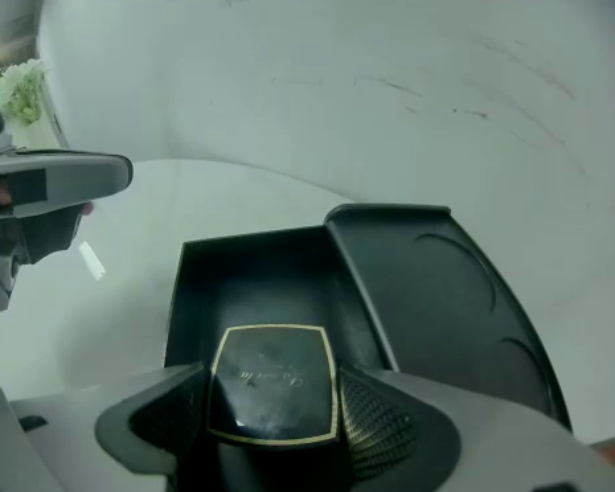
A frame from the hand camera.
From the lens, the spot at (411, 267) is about 14.7 centimetres away.
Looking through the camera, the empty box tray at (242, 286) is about 18.1 centimetres away.
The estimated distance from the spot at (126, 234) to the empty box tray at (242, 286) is 22.0 centimetres.
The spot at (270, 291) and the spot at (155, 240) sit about 18.5 centimetres from each other.
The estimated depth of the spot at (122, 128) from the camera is 57.5 centimetres.
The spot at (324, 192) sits 35.4 centimetres from the camera.
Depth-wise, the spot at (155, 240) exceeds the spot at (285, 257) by 4.9 centimetres.
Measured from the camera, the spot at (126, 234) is 22.7 centimetres away.
